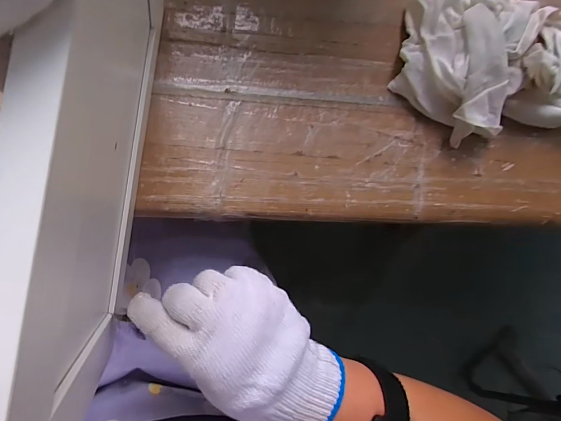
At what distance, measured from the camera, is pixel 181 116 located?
11.66 inches

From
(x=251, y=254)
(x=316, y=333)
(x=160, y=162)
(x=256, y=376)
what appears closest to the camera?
(x=256, y=376)

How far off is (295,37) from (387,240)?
0.995 meters

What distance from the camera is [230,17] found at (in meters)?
0.311

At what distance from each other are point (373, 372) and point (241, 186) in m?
0.176

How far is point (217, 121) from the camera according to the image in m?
0.304

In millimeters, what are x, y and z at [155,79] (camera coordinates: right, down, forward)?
(-107, -112, 290)

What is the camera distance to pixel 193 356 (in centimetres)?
20.3

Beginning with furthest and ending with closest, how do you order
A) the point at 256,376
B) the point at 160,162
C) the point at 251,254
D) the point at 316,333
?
the point at 316,333 > the point at 251,254 > the point at 160,162 > the point at 256,376

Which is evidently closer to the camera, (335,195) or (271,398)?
(271,398)

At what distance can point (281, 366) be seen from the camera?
0.713ft

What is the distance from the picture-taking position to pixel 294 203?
1.054 ft

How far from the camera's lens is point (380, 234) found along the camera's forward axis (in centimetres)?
123.9

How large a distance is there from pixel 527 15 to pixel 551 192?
170 millimetres

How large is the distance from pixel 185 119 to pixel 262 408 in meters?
0.225

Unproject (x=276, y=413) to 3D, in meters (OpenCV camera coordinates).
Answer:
(-0.004, 0.126, 0.224)

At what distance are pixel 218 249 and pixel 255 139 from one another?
0.139m

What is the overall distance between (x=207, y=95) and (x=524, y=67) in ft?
0.960

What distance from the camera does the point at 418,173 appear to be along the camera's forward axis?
35.6 centimetres

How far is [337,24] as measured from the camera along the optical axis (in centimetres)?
34.1

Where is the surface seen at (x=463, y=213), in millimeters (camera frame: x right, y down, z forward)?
(173, 3, 371)

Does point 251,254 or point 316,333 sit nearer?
point 251,254

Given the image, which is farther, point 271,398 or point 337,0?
point 337,0
